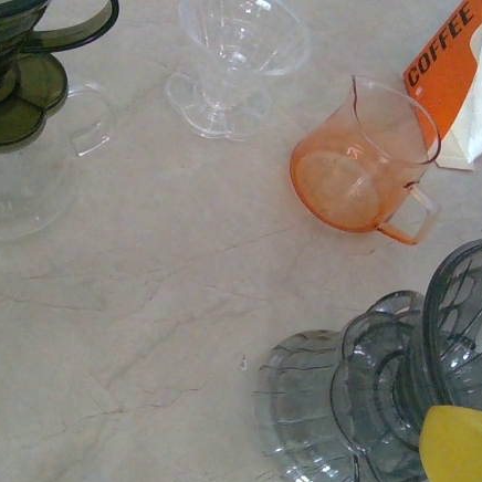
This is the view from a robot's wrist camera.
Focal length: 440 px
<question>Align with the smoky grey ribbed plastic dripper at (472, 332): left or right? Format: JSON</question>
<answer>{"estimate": "right"}</answer>
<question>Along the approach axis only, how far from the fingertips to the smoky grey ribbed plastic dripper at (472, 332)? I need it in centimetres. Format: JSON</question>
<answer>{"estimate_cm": 9.5}</answer>
